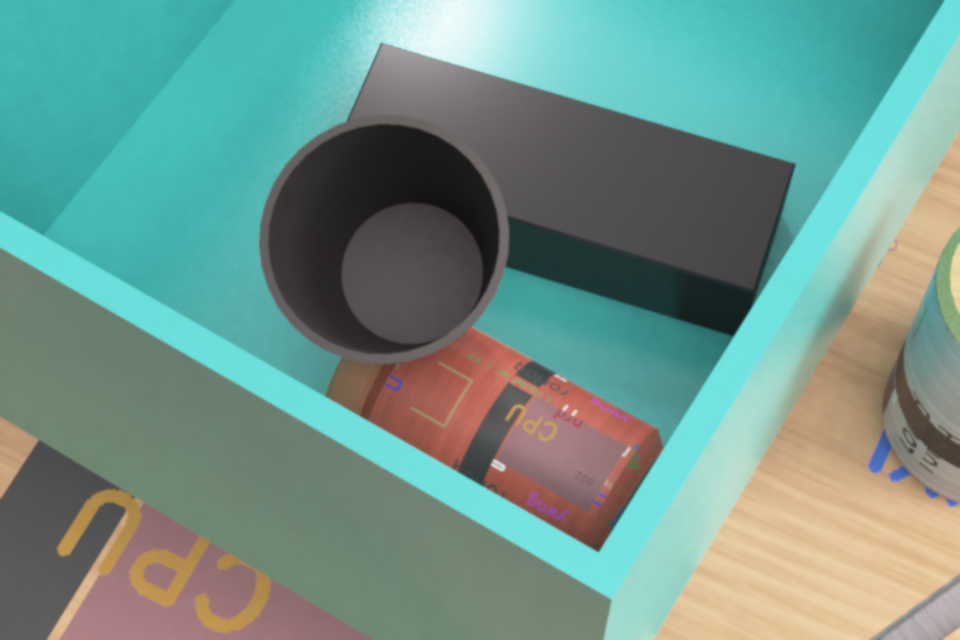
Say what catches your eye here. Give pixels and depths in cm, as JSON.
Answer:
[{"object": "block", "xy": [603, 189], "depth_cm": 81.6}]

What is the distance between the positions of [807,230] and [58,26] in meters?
0.291

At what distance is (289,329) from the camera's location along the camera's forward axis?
83.1 centimetres

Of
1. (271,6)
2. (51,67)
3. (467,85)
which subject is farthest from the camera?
(271,6)

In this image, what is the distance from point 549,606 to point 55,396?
0.699 feet

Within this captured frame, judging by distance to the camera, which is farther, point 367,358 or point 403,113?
point 403,113

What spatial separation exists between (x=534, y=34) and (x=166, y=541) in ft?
0.877

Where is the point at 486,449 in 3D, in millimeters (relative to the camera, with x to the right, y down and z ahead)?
(2, 45, 746)

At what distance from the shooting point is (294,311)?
2.242 feet

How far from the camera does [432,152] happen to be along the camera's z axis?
70.3 cm

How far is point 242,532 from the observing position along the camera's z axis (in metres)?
0.759

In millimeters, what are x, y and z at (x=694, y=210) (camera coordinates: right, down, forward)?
(82, -42, 812)

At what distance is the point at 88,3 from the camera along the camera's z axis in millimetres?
788

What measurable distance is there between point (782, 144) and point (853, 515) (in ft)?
0.536

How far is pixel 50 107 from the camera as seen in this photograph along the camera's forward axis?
2.629 ft

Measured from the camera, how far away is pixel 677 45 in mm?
895

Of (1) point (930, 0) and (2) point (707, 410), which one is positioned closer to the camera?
(2) point (707, 410)

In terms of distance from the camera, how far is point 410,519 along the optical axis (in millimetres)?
647
